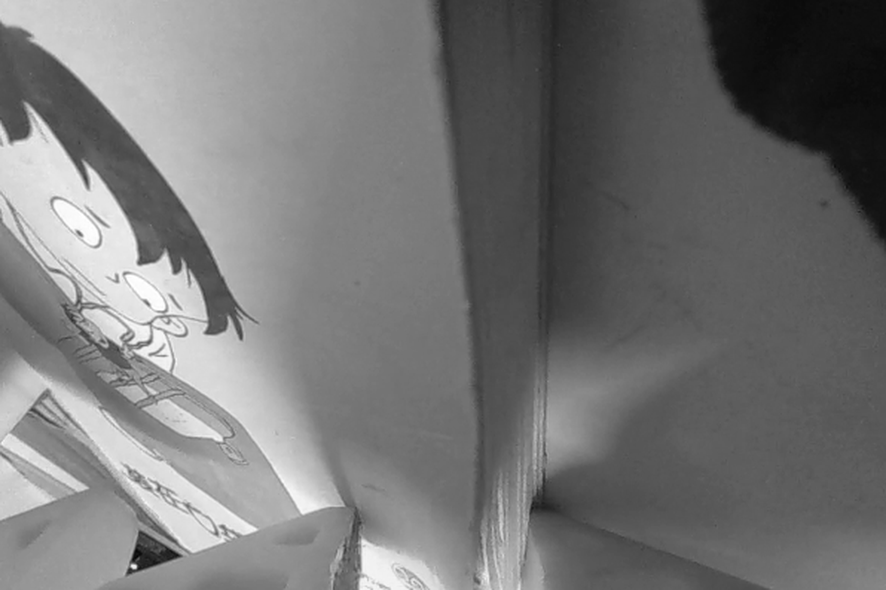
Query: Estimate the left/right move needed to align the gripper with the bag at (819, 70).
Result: 2.3 cm right.
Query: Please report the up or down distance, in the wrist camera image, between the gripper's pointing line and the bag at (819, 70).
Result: 7.0 cm up.
